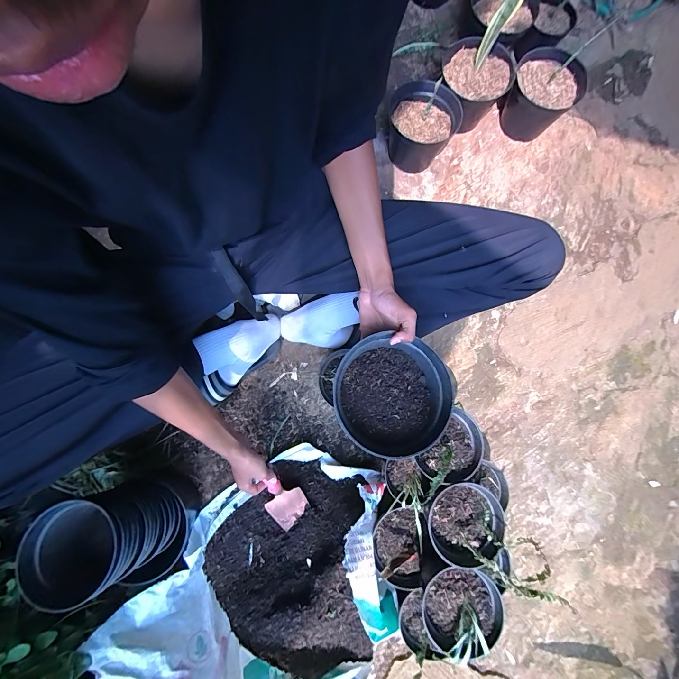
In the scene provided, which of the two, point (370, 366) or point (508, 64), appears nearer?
point (370, 366)

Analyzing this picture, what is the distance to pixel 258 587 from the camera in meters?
0.64

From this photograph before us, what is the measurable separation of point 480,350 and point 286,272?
0.54 metres

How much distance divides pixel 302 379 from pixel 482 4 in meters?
1.06

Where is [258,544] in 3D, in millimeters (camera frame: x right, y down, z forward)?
(-175, 445, 687)

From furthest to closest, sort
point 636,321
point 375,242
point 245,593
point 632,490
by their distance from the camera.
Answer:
1. point 636,321
2. point 632,490
3. point 245,593
4. point 375,242

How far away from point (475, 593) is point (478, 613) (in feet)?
0.09

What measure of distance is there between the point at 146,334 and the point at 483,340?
73.1 centimetres

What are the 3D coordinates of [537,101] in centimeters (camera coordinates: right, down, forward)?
(48.2, -58.0, 77.1)

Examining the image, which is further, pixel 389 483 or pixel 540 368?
pixel 540 368

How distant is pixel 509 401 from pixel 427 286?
1.408ft

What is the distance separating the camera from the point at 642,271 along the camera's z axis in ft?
2.73

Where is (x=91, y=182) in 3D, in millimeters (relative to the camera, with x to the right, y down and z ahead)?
(-187, -118, 238)

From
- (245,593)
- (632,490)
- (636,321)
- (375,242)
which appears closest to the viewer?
(375,242)

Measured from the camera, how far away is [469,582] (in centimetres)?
54.2

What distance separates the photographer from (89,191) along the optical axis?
0.24 m

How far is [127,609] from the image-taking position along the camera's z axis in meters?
0.55

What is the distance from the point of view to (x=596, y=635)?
683mm

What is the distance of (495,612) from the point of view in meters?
0.52

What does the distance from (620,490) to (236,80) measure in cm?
103.7

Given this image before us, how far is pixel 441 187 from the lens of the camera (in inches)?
33.81

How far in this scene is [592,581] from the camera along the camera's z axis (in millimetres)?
704

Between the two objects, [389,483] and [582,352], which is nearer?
[389,483]
